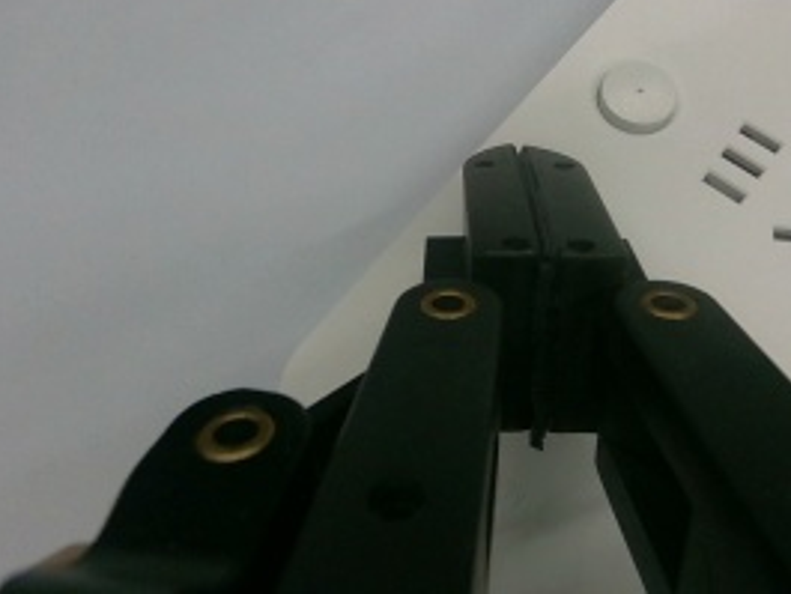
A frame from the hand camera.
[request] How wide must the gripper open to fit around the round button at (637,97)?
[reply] I'd put it at 15 millimeters.
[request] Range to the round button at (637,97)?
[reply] Somewhere near 125 millimeters.
